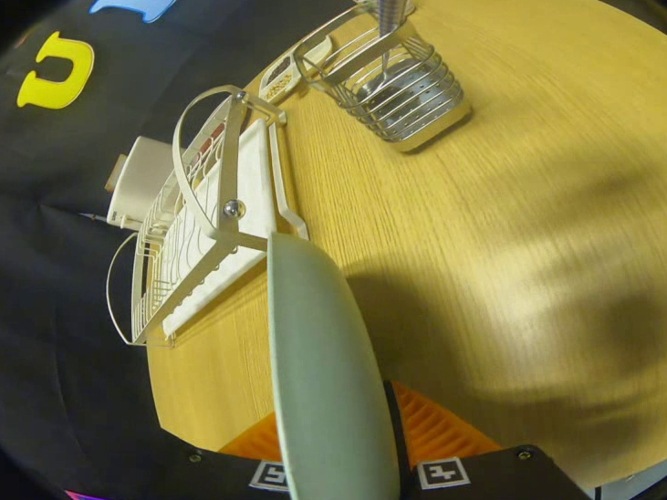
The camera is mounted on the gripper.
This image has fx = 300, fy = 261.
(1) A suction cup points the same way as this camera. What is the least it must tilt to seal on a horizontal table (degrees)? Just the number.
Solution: 48
